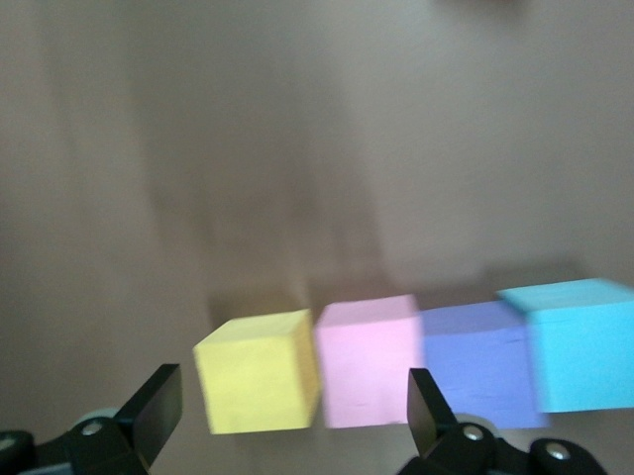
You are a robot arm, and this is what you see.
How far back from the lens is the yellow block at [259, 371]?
roughly 8.9 in
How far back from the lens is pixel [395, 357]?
roughly 8.8 in
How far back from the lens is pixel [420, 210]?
roughly 10.7 in
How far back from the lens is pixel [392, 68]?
roughly 10.5 in
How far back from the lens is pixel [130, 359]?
roughly 12.4 in
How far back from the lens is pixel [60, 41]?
roughly 12.0 in
